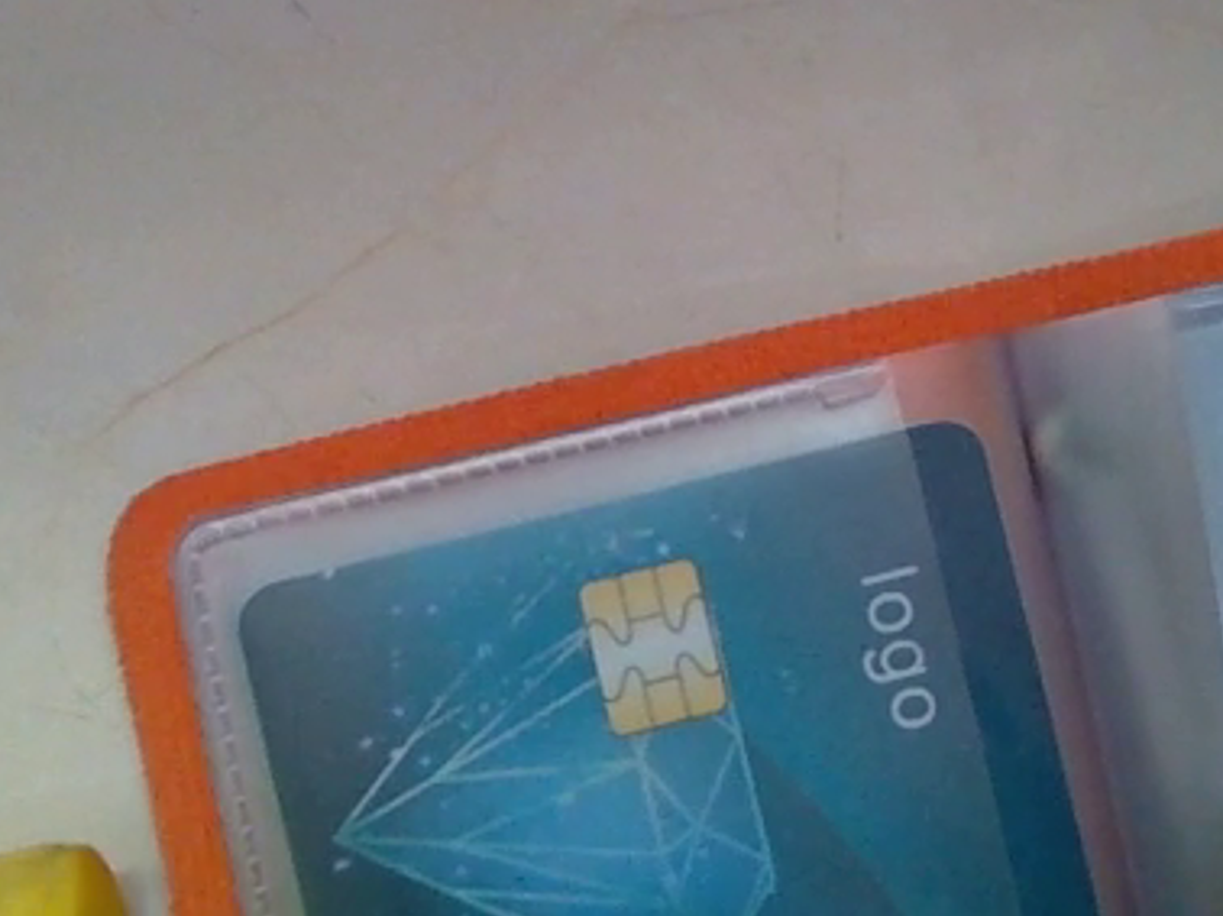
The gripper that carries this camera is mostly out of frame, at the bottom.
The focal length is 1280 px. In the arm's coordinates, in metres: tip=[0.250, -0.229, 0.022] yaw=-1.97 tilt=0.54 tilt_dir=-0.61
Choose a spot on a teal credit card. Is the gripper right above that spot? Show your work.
Teal credit card: pixel (632, 891)
Where the gripper would land: (715, 908)
Error right in the image ≈ -0.006 m
Error up in the image ≈ 0.001 m
Image right, in the arm's axes = (cos(yaw), sin(yaw)) = (cos(-1.97), sin(-1.97)) = (-0.389, -0.921)
Image up, in the arm's axes = (-sin(yaw), cos(yaw)) = (0.921, -0.389)
Move = error right × image right + error up × image up = -0.006 × (-0.389, -0.921) + 0.001 × (0.921, -0.389) = (0.003, 0.005) m
Target = tip + move = (0.250, -0.229) + (0.003, 0.005) = (0.253, -0.224) m
Length of the move = √(0.003² + 0.005²) = 0.006 m
Lined up (within 0.02 m)? 0.006 < 0.02, so yes
